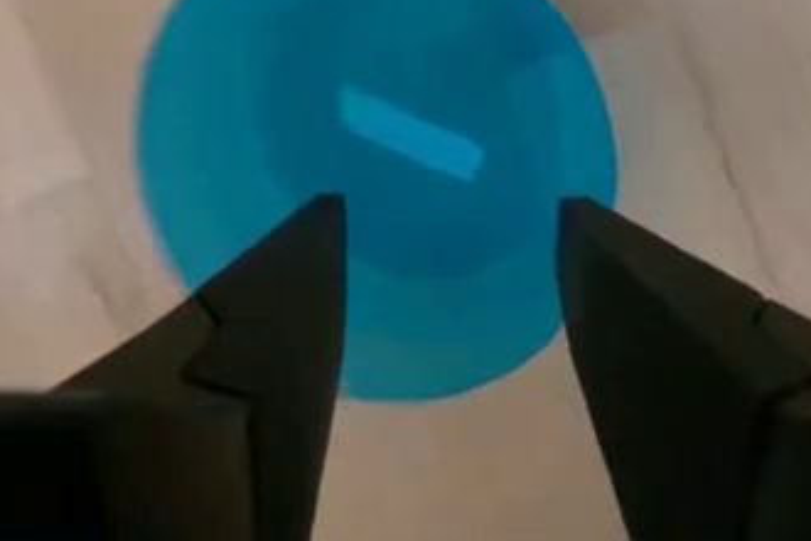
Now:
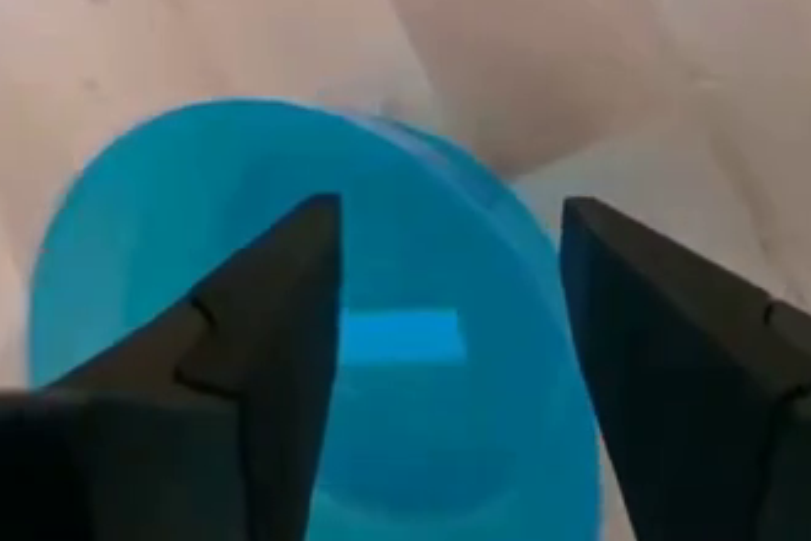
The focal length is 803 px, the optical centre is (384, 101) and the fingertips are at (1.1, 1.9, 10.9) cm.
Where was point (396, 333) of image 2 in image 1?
[429, 144]
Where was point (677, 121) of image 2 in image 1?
[654, 26]
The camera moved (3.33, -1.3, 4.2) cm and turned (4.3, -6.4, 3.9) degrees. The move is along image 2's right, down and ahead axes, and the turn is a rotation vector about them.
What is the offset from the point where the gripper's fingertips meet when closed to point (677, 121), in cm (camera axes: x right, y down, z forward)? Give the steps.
Match in image 1: (654, 26)
Lens distortion: small
Corrected for the turn = (654, 26) rotated by (-4.3, 6.4, -3.9) degrees = (752, 62)
Disparity in x = 752 - 677 = 75 px
Pixels from centre = 752 - 384 = 368 px
Depth = (focal length · move right - pixels from centre · move ahead) / disparity = (803 · 3.33 - 368 · 4.2) / 75 = (2673.99 - 1545.6) / 75 = 1128.39 / 75 = 15.0 cm
Right of the camera = (x - centre x) · depth / focal length = (677 - 384) · 15.0 / 803 = 5.5 cm
Down from the camera = (y - centre y) · depth / focal length = (121 - 101) · 15.0 / 803 = 0.4 cm
From the fingertips = (right, down, depth) - fingertips = (5.5, 0.4, 15.0) - (1.1, 1.9, 10.9) = (4.4, -1.5, 4.1) cm
Is that point where the fingertips would close? no
